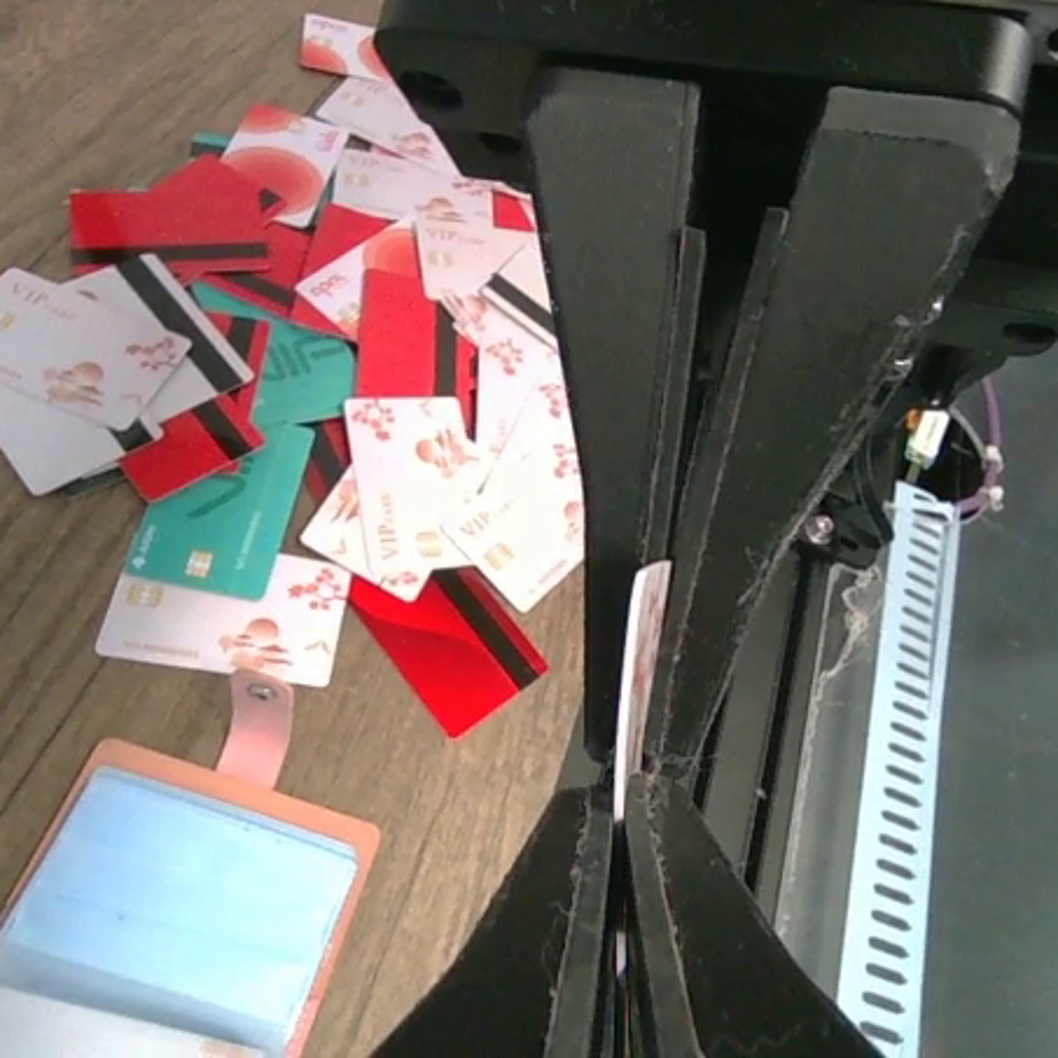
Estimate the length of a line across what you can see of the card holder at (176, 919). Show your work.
Physical size ≈ 10.4 cm
Edge pixels: (46, 837), (319, 999)
Apparent size = sqrt((319 - 46)^2 + (999 - 837)^2) = 317 px
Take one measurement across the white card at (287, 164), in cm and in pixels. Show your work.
Physical size ≈ 5.5 cm
Edge pixels: (233, 139), (328, 183)
Apparent size = sqrt((328 - 233)^2 + (183 - 139)^2) = 105 px
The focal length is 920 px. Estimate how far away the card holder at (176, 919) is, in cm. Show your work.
Depth = focal length * physical size / apparent size = 920 * 10.4 / 317 = 30.2 cm
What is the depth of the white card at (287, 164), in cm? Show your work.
Depth = focal length * physical size / apparent size = 920 * 5.5 / 105 = 48.2 cm
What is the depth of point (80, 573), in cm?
35.0
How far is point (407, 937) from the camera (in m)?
0.325
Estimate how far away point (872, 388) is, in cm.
9.4
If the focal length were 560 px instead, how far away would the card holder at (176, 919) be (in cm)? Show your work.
Depth = focal length * physical size / apparent size = 560 * 10.4 / 317 = 18.4 cm
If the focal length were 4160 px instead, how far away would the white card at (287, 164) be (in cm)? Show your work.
Depth = focal length * physical size / apparent size = 4160 * 5.5 / 105 = 217.9 cm
